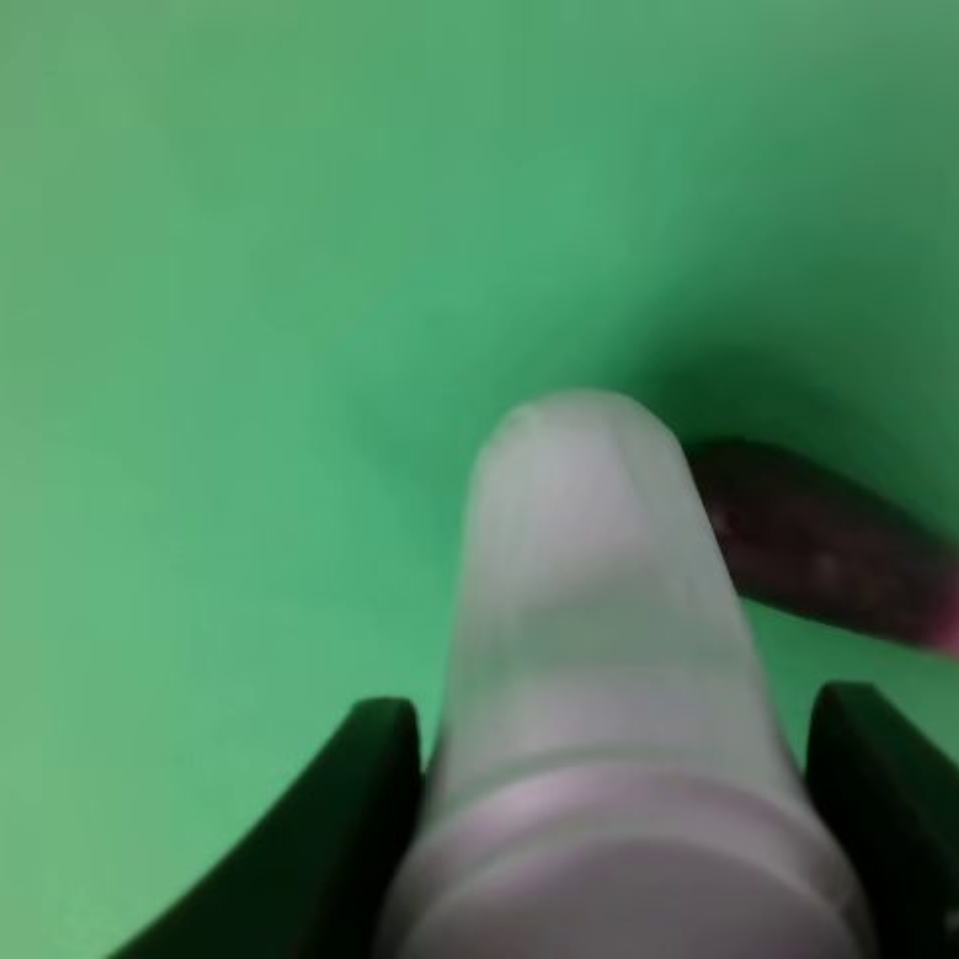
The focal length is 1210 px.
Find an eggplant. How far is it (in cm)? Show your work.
Pixel: (844, 570)
Endpoints: (843, 625), (890, 502)
Size in the image = √((890 - 843)² + (625 - 502)²) = 132 px
Real size ≈ 4.0 cm
Depth = focal length × real size / size in the image = 1210 × 4.0 / 132 = 36.7 cm
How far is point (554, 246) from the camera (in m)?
0.338
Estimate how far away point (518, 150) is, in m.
0.328
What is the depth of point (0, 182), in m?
0.294
